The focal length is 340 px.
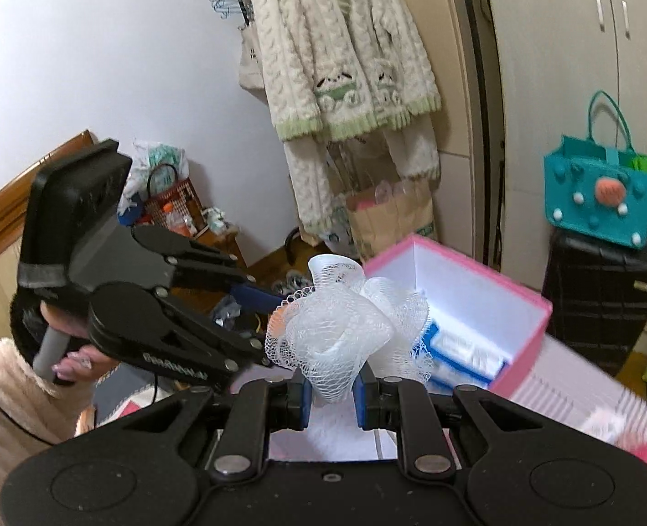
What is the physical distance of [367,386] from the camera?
0.327 ft

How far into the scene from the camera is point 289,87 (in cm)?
81.2

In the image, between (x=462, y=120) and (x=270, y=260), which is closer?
(x=462, y=120)

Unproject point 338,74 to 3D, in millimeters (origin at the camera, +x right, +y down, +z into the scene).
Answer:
(39, -526, 841)

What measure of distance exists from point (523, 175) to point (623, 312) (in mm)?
512

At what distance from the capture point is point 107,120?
1051mm

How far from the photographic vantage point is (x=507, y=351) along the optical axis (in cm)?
36.2

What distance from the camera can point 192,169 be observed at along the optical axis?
4.454ft

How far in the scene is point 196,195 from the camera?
1.31 meters

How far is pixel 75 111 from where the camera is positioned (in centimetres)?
95.3

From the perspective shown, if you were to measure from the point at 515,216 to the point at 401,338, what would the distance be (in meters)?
1.07

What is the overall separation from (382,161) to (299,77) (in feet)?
2.23

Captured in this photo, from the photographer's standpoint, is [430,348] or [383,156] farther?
[383,156]

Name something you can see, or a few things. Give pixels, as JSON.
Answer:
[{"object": "white mesh bath pouf", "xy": [346, 325]}, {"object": "open pink box", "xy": [526, 336]}]

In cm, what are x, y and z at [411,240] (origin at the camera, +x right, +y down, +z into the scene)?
(11.4, -3.0, 42.9)

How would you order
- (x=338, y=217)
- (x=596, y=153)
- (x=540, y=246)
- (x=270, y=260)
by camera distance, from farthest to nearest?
(x=270, y=260), (x=338, y=217), (x=540, y=246), (x=596, y=153)

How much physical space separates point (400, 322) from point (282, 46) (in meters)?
0.86

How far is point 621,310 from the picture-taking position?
2.092 ft
